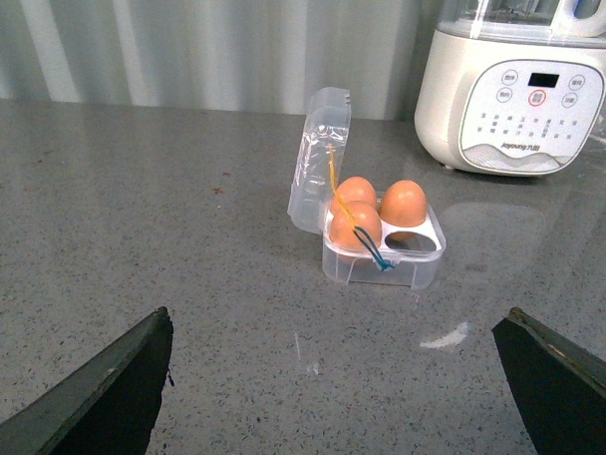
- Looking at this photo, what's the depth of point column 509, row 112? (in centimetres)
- 46.1 cm
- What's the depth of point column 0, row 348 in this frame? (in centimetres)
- 24.9 cm
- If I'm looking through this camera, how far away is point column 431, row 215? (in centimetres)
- 36.0 cm
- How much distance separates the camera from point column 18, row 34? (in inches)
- 26.9 in
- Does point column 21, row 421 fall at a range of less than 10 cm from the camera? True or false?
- true
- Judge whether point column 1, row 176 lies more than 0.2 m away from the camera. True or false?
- true
